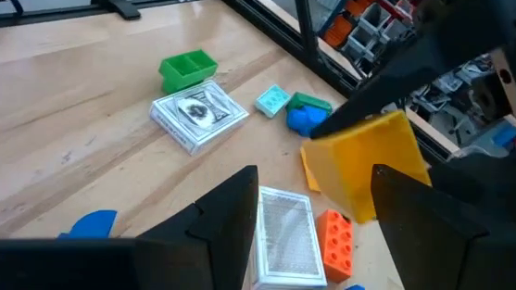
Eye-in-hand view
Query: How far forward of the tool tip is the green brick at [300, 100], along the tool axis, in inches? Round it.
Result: I'd say 12in.
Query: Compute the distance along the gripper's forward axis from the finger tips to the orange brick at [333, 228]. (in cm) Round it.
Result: Roughly 15cm.
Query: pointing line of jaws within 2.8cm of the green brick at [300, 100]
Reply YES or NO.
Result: NO.
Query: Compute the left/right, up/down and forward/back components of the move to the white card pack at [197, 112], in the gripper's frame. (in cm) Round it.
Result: The gripper should go 10cm left, 4cm down and 21cm forward.
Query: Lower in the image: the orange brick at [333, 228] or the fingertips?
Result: The orange brick at [333, 228] is lower in the image.
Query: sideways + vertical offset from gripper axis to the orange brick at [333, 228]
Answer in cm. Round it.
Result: In the end effector's frame, pointing the fingers straight at the orange brick at [333, 228] calls for a shift of 4cm right and 15cm down.
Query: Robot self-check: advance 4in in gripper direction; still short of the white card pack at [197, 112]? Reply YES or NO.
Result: YES.
